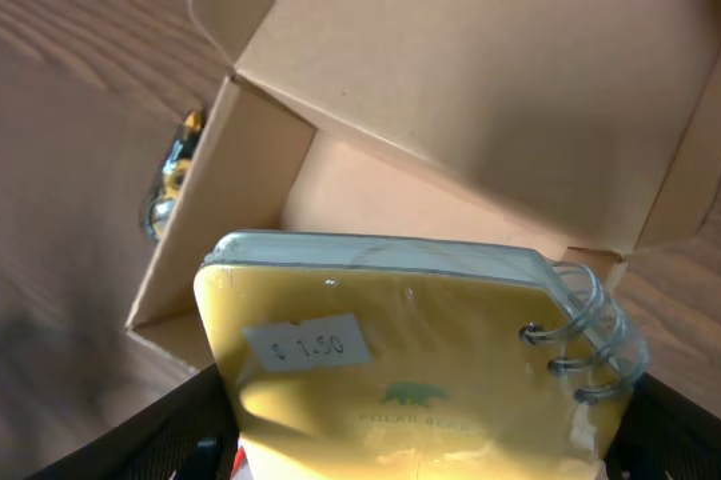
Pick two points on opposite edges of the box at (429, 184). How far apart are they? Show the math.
Real size: about 22.7 cm
Edge pixels: (184, 184), (717, 184)
Size in the image = 717 - 184 = 533 px
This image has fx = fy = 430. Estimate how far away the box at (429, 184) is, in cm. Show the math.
Distance from the camera = focal length * real size / size in the image = 430 * 22.7 / 533 = 18.3 cm
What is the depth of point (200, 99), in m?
0.305
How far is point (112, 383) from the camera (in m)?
0.326
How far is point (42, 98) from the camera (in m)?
0.326
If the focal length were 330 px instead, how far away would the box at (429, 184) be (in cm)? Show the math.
Distance from the camera = focal length * real size / size in the image = 330 * 22.7 / 533 = 14.1 cm
